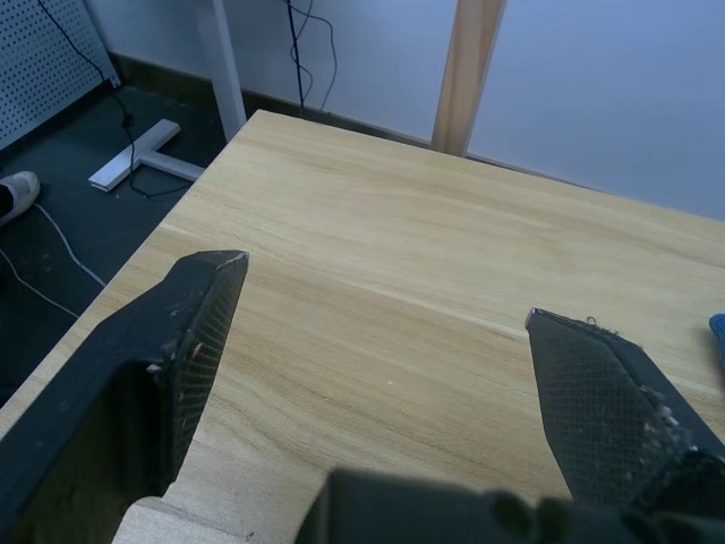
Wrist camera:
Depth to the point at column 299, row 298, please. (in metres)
The depth is 0.221 metres.
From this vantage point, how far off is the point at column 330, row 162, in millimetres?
Depth: 288 millimetres.
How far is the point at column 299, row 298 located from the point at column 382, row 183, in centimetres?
I'd say 9.7 centimetres.
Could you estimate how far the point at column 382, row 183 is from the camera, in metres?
Its depth is about 0.276 metres.
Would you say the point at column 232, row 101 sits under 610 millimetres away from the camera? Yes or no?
no
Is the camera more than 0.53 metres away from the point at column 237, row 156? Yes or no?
no
